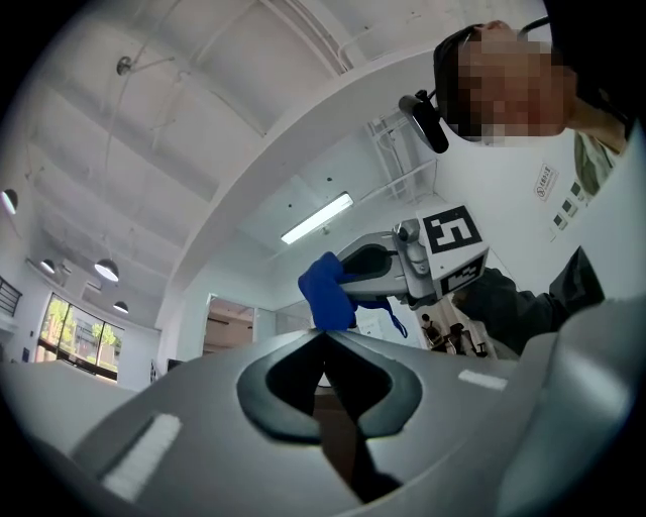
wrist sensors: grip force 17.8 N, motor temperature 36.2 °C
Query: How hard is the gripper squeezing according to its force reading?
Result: The grip force reading is 17.8 N.
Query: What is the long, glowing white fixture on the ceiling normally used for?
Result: It is used to light up the room.
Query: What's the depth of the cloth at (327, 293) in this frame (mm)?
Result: 164
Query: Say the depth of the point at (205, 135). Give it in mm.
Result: 1263
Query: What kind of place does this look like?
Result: It is a bright indoor space with white walls and a high white ceiling.
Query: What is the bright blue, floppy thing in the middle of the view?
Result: A piece of blue cloth
